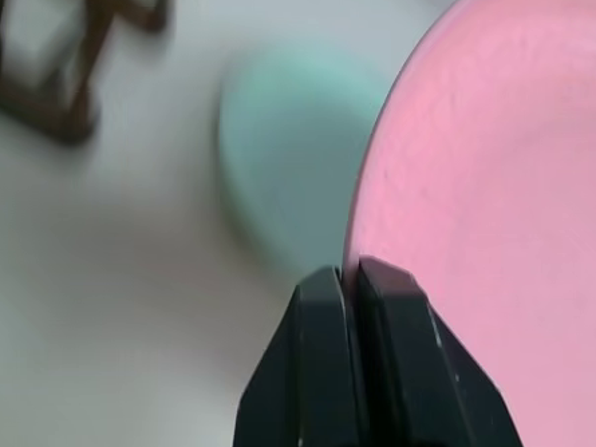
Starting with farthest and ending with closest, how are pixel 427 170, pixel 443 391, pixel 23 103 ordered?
1. pixel 23 103
2. pixel 427 170
3. pixel 443 391

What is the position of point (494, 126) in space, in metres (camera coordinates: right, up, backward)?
(0.052, 0.026, -0.140)

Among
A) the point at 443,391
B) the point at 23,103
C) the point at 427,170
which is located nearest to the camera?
the point at 443,391

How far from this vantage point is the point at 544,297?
134 mm

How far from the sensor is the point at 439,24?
0.124 meters

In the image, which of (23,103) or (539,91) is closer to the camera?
(539,91)

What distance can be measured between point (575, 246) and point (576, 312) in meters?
0.018

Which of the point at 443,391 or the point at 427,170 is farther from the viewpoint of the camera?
the point at 427,170

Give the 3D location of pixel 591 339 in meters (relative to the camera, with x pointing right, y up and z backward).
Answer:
(0.077, -0.031, -0.137)

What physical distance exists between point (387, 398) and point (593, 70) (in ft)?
0.448

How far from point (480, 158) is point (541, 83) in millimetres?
32

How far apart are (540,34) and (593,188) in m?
0.046

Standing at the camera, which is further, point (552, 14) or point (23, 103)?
point (23, 103)

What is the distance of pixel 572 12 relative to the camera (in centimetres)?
14.8

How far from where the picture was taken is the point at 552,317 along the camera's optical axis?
0.438 ft

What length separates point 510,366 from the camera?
126 millimetres

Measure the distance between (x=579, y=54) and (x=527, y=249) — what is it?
0.062m

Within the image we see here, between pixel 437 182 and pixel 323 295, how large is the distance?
61 mm

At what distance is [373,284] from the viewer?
0.081 metres

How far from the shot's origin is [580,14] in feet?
0.490

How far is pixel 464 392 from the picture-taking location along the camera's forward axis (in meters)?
0.064

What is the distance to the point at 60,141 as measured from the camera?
0.264m

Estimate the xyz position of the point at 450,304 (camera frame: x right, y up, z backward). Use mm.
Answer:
(36, -19, -124)
